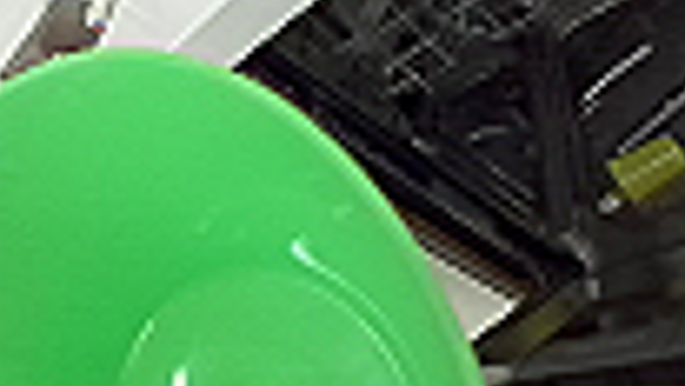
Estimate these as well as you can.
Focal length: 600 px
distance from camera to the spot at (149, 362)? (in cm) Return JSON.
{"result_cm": 20.3}

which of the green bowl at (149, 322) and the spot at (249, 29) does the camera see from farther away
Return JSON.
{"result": "spot at (249, 29)"}

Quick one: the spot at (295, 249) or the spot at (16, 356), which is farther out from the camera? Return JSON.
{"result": "spot at (16, 356)"}

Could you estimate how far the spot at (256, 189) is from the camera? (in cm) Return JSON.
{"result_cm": 15.4}

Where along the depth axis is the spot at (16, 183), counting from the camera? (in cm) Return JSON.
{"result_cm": 17.5}

